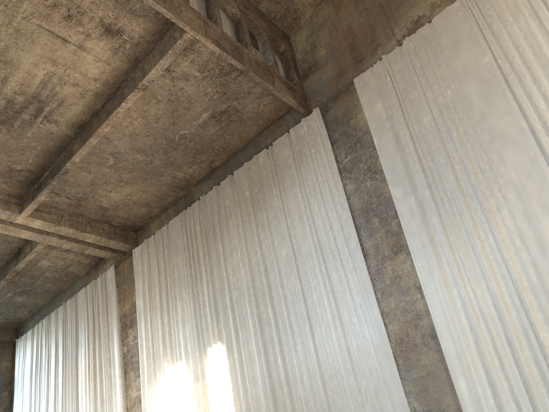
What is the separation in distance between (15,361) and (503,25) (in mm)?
20278

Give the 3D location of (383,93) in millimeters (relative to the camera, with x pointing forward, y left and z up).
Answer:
(10281, -2254, 2296)

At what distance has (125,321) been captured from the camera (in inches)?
577

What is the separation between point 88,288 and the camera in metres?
16.5

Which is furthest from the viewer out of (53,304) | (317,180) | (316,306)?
(53,304)

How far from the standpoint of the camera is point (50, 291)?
18.0 meters

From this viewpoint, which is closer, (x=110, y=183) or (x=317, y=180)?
(x=317, y=180)

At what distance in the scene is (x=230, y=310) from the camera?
11.3m

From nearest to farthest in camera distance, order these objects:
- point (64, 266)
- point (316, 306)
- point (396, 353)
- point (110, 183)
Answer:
1. point (396, 353)
2. point (316, 306)
3. point (110, 183)
4. point (64, 266)

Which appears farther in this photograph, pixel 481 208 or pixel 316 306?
pixel 316 306

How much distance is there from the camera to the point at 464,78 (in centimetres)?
908

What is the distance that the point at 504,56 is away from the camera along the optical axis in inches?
343

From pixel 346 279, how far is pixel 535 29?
5358mm

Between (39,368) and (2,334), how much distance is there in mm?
3558

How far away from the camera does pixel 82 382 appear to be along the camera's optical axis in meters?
15.0

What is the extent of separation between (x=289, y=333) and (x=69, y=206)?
25.8ft

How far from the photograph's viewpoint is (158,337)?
1303cm

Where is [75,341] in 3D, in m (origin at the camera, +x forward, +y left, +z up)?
(16.03, 6.88, -4.64)

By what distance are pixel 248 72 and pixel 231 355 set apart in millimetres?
6281

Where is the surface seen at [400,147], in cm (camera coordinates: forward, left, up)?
(955, -245, 112)

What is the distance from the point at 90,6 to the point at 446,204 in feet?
24.1

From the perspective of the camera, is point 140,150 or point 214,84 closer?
point 214,84

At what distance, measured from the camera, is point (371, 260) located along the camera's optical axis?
9349mm
